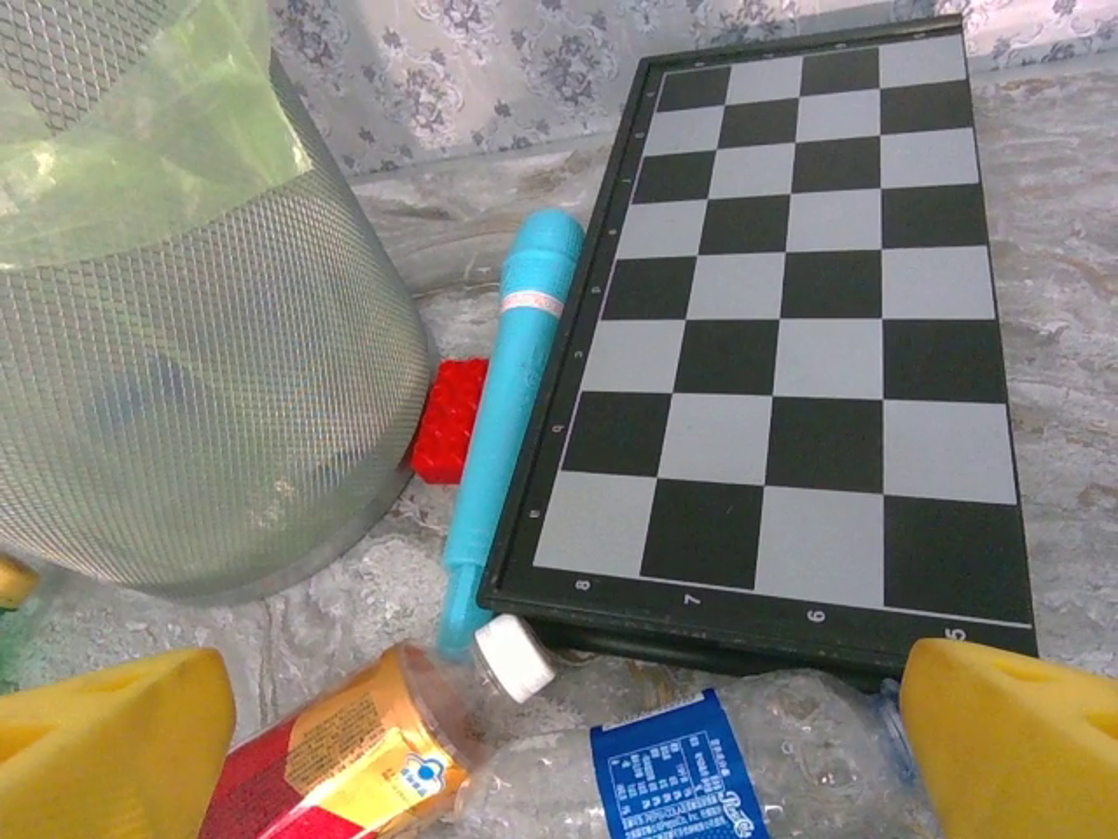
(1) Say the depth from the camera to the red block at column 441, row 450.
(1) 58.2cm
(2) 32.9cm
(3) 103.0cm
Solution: (2)
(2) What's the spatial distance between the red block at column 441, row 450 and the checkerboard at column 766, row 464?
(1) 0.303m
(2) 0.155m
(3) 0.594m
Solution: (2)
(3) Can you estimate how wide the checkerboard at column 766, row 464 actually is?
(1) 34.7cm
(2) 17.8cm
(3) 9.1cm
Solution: (2)
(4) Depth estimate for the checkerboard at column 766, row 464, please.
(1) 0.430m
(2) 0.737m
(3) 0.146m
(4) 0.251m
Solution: (4)
